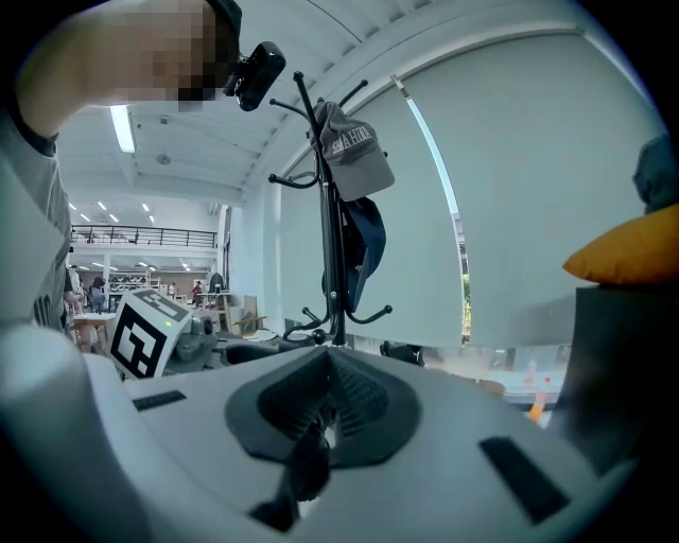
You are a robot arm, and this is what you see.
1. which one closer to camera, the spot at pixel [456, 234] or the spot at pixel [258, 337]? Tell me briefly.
The spot at pixel [456, 234] is closer to the camera.
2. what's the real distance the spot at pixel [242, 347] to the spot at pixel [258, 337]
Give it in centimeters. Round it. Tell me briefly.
That's roughly 130 cm.
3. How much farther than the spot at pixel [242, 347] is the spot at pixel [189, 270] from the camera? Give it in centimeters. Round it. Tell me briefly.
By about 248 cm.
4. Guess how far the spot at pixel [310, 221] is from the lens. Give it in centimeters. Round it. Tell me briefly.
Close to 142 cm.
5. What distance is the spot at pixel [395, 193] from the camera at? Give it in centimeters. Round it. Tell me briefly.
The depth is 83 cm.
